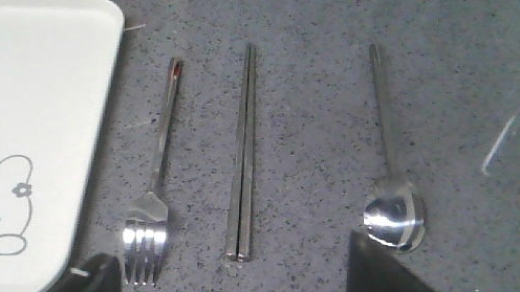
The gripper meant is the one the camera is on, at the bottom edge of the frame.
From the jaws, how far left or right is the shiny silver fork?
For the shiny silver fork: 53 millimetres left.

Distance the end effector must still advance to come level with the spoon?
185 millimetres.

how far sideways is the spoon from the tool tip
Probably 98 millimetres right.

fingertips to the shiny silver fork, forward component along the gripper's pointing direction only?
The shiny silver fork is 169 millimetres ahead.

